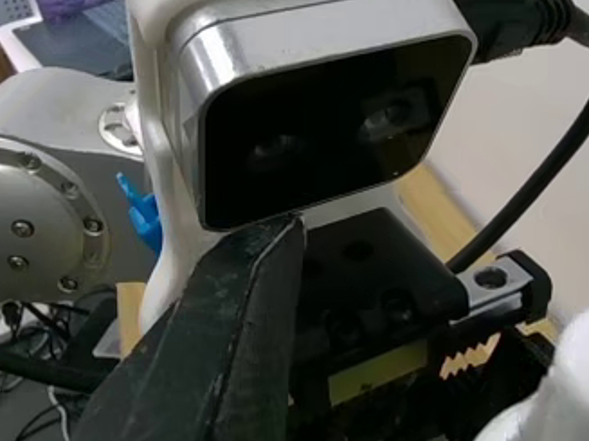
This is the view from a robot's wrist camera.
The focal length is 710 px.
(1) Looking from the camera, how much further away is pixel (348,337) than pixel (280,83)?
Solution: 33 mm
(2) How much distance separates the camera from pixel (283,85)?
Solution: 101 mm
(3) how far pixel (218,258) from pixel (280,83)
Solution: 26 mm
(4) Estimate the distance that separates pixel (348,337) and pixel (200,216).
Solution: 35 mm
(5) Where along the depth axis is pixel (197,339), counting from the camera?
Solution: 74 mm
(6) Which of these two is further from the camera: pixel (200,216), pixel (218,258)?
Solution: pixel (200,216)
